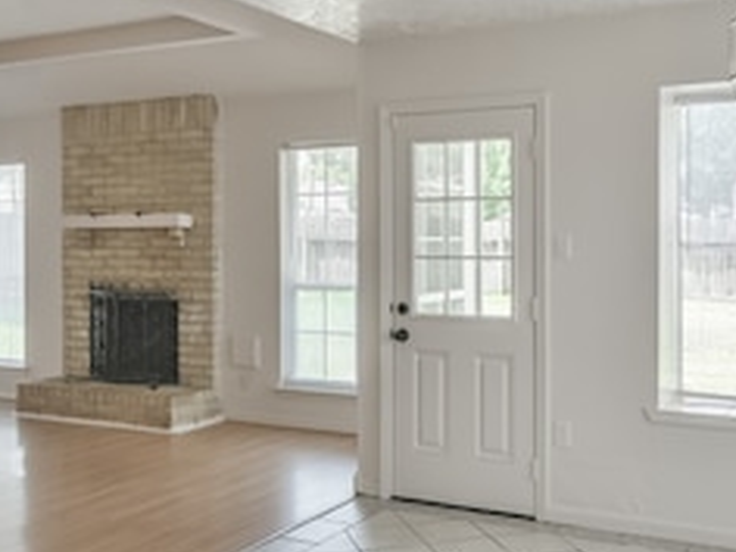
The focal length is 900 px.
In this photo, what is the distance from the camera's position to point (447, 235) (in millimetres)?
4577

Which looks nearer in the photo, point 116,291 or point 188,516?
point 188,516

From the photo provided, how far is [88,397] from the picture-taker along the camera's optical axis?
23.1 feet

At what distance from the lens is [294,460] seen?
18.9 ft

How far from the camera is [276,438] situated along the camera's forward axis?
6.42 meters

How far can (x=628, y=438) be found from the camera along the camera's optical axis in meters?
4.09

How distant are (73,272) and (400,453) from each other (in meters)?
3.96

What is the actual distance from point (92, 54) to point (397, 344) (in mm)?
2663

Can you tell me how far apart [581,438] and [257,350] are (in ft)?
10.7

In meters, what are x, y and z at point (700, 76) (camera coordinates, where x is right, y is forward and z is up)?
(1.48, 3.83, 0.89)

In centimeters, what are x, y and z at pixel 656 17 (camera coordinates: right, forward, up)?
(132, 393, 118)

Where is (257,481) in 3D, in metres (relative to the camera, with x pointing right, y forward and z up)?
(-0.61, 5.23, -1.16)

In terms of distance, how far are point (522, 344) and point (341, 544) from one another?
4.13ft

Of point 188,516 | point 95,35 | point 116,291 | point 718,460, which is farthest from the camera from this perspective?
point 116,291

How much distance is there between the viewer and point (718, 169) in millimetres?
3938

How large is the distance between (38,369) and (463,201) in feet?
15.8

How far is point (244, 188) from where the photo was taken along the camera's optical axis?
6.92 meters

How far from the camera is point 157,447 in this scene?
6.15 metres

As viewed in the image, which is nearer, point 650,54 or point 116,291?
point 650,54

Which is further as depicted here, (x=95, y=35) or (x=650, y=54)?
(x=95, y=35)

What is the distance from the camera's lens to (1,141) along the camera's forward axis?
8035 mm

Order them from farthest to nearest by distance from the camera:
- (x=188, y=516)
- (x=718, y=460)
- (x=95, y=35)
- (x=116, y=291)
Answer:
1. (x=116, y=291)
2. (x=95, y=35)
3. (x=188, y=516)
4. (x=718, y=460)

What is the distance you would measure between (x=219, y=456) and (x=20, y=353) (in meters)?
3.01
